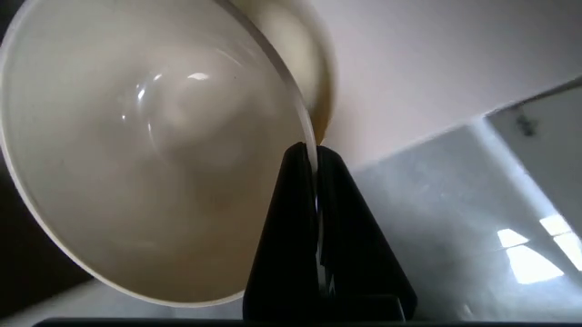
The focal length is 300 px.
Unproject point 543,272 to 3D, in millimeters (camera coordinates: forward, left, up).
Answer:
(491, -422, -182)

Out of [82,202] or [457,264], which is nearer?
[82,202]

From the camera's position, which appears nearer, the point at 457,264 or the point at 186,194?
the point at 186,194

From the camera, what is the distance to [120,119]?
0.189 meters

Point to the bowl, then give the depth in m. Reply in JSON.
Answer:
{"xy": [155, 155], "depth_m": 0.200}

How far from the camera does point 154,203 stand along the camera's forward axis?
19.6cm

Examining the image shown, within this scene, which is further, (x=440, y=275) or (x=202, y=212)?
(x=440, y=275)

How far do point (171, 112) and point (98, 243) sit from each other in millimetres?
89

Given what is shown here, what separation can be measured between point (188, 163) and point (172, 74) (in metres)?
0.058

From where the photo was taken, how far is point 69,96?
17.1 cm

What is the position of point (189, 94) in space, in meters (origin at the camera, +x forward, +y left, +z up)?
(0.188, 0.063, 0.044)

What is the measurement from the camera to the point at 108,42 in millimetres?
164

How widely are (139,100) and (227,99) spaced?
58 mm

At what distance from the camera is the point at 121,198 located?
18.9cm

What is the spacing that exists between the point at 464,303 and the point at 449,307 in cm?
2.6

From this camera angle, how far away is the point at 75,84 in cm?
17.0

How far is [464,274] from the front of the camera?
53.6 centimetres

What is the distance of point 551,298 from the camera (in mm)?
491
